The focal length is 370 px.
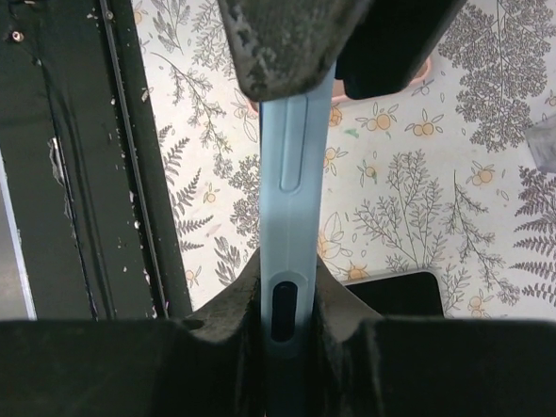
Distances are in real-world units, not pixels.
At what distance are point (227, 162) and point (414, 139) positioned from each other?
0.524 ft

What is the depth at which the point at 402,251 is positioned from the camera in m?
0.308

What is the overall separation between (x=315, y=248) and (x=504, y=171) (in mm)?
282

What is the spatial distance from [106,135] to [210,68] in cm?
11.3

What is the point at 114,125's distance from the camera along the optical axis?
34.0 cm

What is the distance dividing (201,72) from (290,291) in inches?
11.38

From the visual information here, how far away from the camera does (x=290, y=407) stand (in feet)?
0.312

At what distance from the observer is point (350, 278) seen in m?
0.316

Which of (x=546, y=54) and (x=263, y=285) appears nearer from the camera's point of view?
(x=263, y=285)

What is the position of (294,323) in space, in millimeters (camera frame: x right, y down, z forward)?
(4, 26, 84)

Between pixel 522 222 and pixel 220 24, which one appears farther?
pixel 220 24

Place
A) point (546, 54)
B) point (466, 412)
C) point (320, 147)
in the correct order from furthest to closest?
point (546, 54)
point (320, 147)
point (466, 412)

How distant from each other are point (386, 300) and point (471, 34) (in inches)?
8.99

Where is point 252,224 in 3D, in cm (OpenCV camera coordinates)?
(-2.3, 1.4, 32.6)

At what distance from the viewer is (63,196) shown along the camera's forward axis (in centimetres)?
34.6

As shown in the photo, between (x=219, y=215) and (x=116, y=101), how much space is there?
141 mm

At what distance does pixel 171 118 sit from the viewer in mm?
331

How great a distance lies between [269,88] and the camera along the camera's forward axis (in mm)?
52

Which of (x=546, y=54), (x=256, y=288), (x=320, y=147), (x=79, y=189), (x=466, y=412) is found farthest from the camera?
(x=79, y=189)

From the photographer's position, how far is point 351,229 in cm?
31.4

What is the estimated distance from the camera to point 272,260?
7.6 cm

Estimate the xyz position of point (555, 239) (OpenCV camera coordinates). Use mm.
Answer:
(226, 25, 291)
